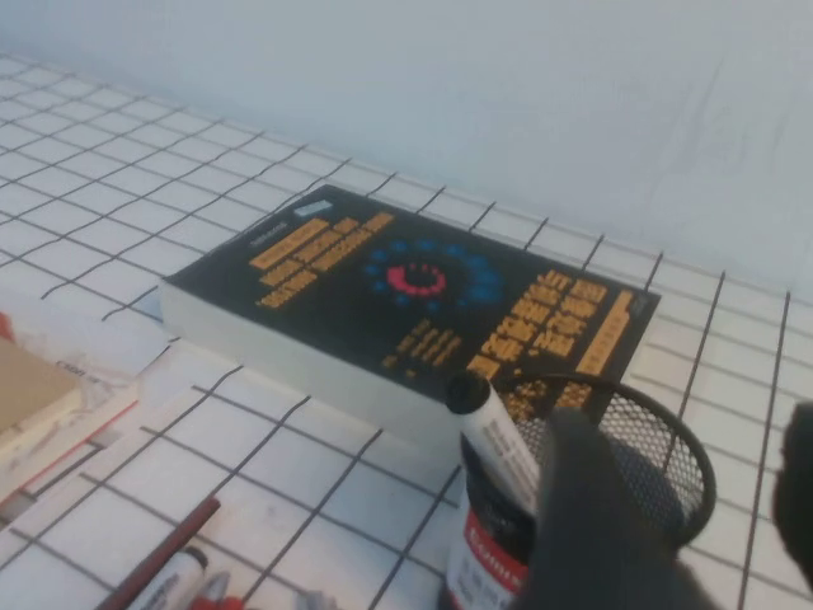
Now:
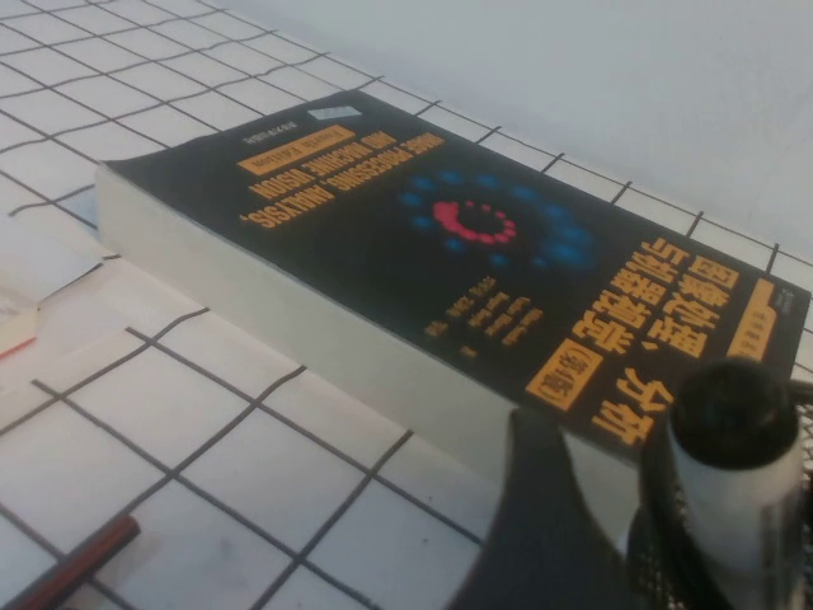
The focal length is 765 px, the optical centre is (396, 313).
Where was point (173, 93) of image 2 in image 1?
[195, 204]
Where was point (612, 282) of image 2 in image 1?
[512, 310]
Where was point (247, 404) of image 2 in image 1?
[274, 425]
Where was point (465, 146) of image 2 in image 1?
[409, 218]
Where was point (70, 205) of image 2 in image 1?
[140, 306]
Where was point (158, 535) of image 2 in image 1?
[231, 507]
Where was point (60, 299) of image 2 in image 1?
[146, 373]
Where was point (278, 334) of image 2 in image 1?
[290, 377]
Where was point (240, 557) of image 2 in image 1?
[281, 514]
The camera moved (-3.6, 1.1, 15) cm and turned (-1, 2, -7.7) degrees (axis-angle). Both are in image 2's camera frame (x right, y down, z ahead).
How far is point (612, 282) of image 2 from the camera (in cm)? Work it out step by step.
Match in image 1: (512, 310)
Lens distortion: small
With the camera's turn undone = (512, 310) rotated by (1, -2, 7.7) degrees = (485, 310)
Disparity in x = 485 - 612 = -127 px
Pixels from centre = 485 - 396 = 89 px
Depth = (focal length * move right - pixels from centre * move ahead) / disparity = (765 * (-3.6) - 89 * 15) / (-127) = (-2754 - 1335) / (-127) = -4089 / (-127) = 32.2 cm
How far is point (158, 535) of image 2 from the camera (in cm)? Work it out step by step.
Match in image 1: (231, 507)
Lens distortion: small
With the camera's turn undone = (231, 507) rotated by (1, -2, 7.7) degrees = (180, 469)
Disparity in y = 469 - 535 = -66 px
Pixels from centre = 469 - 313 = 156 px
Depth = (focal length * move down - pixels from centre * move ahead) / disparity = (765 * 1.1 - 156 * 15) / (-66) = (841.5 - 2340) / (-66) = -1498.5 / (-66) = 22.7 cm
